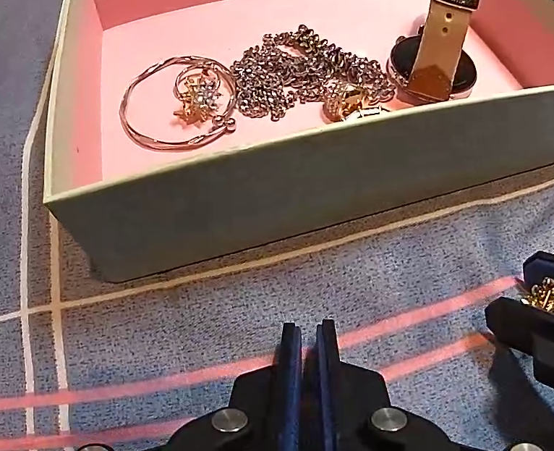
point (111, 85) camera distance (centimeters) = 18.4
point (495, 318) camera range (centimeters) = 12.0
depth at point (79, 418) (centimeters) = 11.7
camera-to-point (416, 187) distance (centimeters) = 14.1
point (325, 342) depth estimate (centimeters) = 10.9
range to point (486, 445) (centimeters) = 11.0
